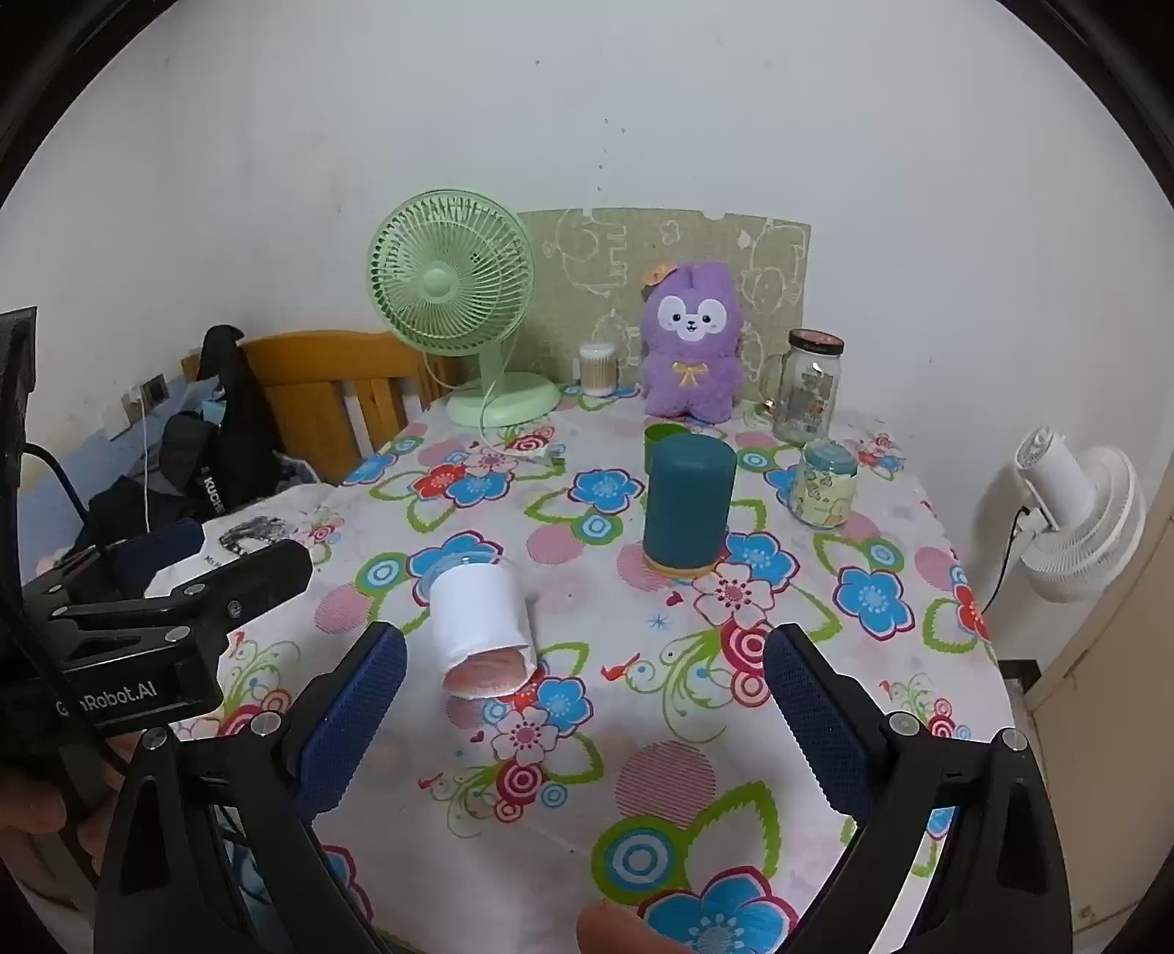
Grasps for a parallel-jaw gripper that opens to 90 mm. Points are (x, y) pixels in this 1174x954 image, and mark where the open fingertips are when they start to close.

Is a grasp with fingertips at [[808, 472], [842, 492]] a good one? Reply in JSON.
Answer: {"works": false, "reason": "too_narrow"}

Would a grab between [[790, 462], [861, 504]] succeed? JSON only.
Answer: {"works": true}

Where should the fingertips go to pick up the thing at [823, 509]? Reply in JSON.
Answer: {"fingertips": [[787, 470], [863, 495]]}

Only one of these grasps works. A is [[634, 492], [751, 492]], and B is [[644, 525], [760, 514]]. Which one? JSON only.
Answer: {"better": "A", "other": "misses"}

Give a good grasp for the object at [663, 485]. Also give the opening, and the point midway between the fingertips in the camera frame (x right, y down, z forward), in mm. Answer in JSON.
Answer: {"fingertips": [[637, 487], [745, 485]], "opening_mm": 84, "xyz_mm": [81, -12, 332]}

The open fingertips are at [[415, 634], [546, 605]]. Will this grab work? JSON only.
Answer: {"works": true}

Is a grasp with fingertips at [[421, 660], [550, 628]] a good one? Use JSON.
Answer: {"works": true}

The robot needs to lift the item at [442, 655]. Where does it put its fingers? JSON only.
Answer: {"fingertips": [[421, 645], [544, 616]]}

